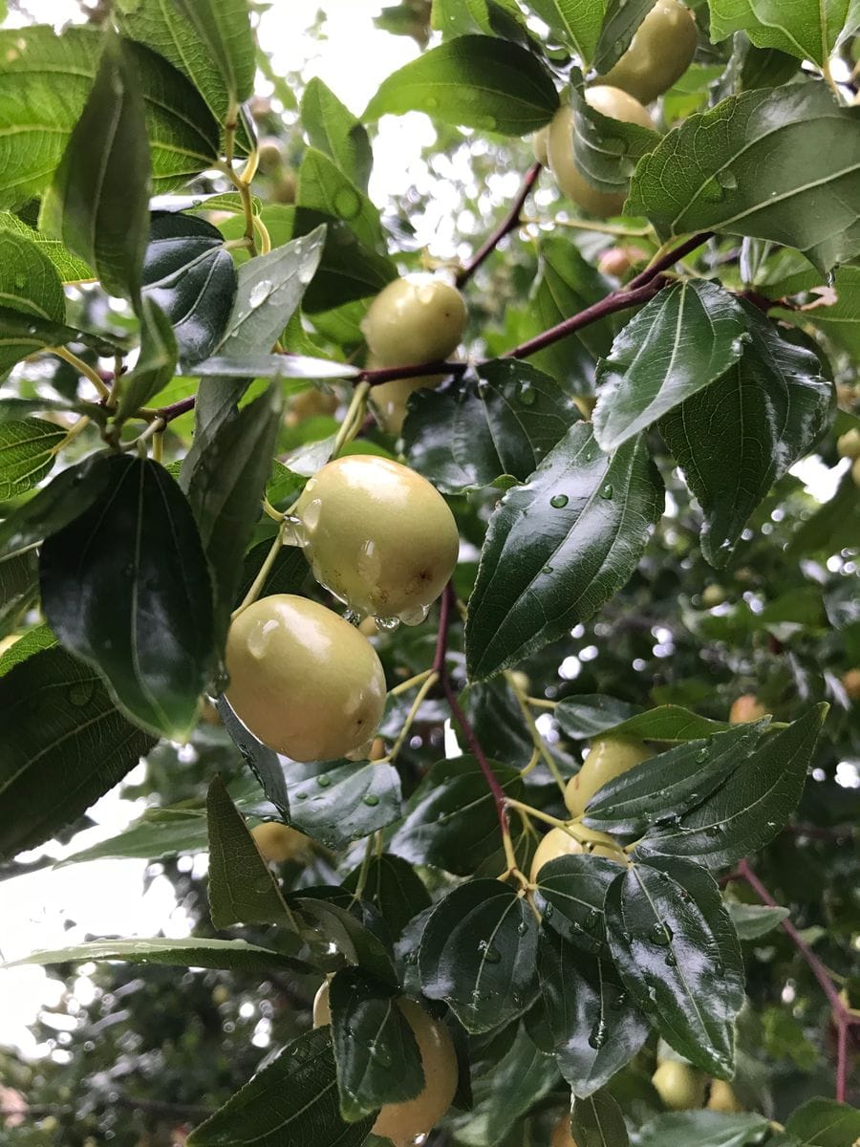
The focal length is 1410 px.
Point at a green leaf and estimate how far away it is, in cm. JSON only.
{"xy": [134, 595], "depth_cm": 21.2}
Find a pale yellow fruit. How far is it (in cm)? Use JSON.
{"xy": [377, 535], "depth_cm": 24.0}
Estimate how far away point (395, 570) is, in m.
0.242
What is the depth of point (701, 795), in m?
0.283
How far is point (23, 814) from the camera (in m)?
0.247
